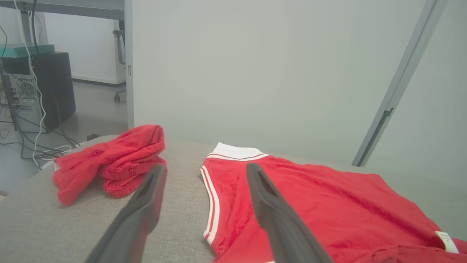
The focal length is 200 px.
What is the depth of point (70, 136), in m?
1.408
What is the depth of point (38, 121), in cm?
126.2
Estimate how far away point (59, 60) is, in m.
1.414
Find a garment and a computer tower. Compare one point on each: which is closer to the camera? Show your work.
Garment: at (121, 158), depth ≈ 30.4 cm
Computer tower: at (50, 64), depth ≈ 128.4 cm
Comparison: 30.4 < 128.4
Closer: garment
